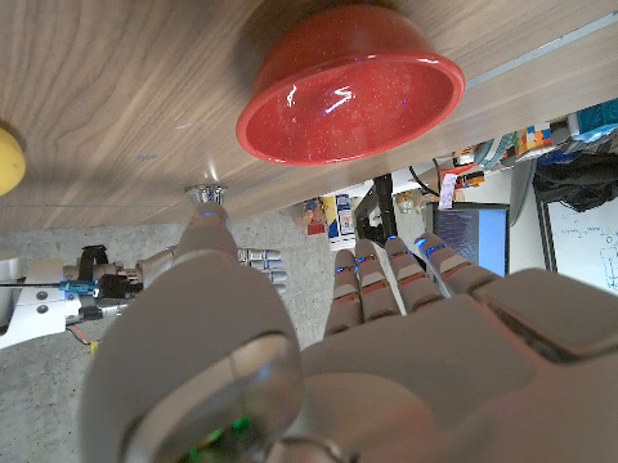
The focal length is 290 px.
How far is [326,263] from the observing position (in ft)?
4.386

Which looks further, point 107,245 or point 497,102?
point 107,245

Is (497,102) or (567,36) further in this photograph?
(497,102)

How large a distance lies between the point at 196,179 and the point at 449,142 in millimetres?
427

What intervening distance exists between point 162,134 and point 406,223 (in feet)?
5.371

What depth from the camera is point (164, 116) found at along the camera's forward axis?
27.5 centimetres

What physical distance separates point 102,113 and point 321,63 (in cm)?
21.5

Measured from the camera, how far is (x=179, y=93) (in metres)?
0.245

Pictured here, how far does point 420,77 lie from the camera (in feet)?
0.686

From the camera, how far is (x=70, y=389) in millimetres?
644

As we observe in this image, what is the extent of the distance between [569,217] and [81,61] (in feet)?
6.765

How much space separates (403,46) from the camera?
0.146 m

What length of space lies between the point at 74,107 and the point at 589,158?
5.434ft

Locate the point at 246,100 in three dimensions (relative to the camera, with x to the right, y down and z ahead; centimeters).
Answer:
(-5.6, -10.9, 27.0)

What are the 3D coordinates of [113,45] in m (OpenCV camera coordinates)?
(-0.120, -0.105, 0.189)

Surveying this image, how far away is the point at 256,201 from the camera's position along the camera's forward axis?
717 mm

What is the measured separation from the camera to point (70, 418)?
2.085 feet

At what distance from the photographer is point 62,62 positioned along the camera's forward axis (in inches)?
7.72

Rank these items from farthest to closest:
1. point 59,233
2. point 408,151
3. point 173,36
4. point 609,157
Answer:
point 609,157, point 59,233, point 408,151, point 173,36

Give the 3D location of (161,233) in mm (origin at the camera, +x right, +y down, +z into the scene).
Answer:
(-420, 7, 844)

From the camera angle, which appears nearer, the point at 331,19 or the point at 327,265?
the point at 331,19

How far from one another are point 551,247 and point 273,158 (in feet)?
6.316

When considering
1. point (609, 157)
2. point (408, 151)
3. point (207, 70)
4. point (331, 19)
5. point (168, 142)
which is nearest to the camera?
point (331, 19)
